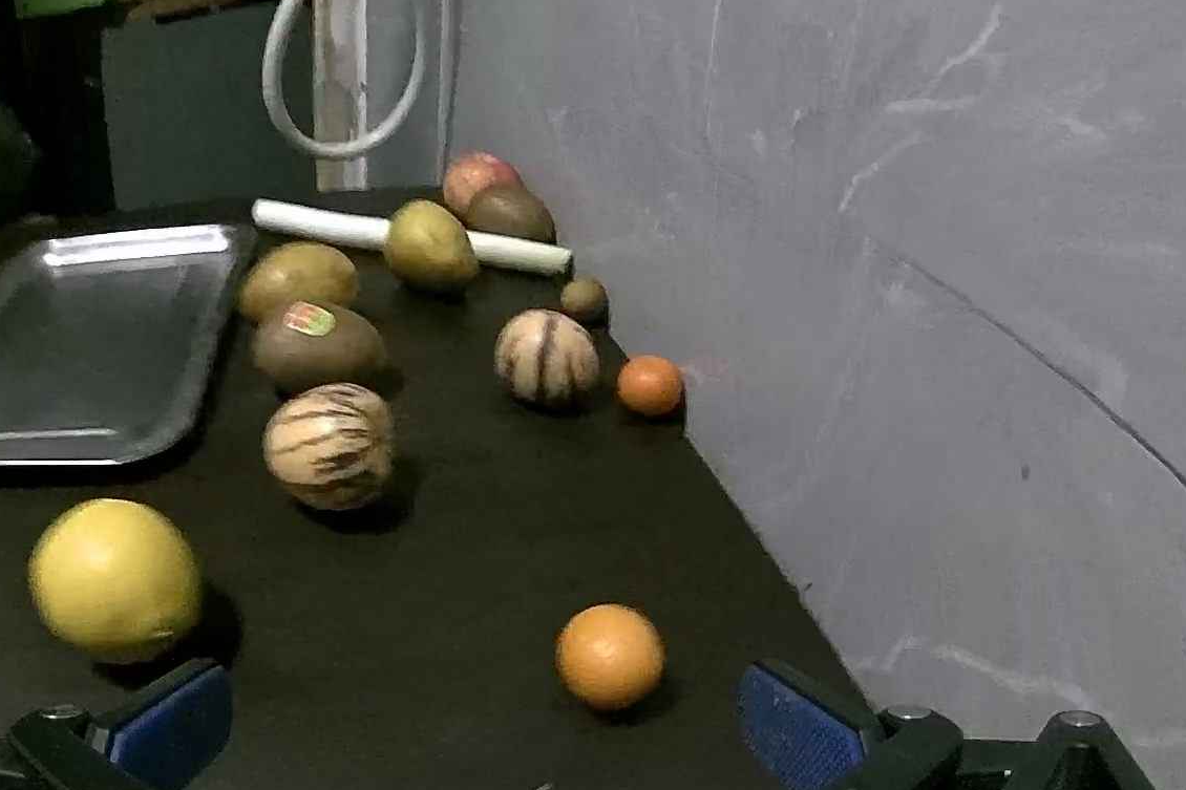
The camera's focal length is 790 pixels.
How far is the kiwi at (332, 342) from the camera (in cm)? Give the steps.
Real size ~ 6.5 cm
Edges: (252, 356), (379, 334)
Size in pixels = sqrt((379 - 252)**2 + (356 - 334)**2) = 129 px
Distance = focal length * real size / size in pixels = 790 * 6.5 / 129 = 39.8 cm
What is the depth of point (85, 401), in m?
0.391
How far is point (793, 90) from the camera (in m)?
0.268
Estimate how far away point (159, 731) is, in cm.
10.3
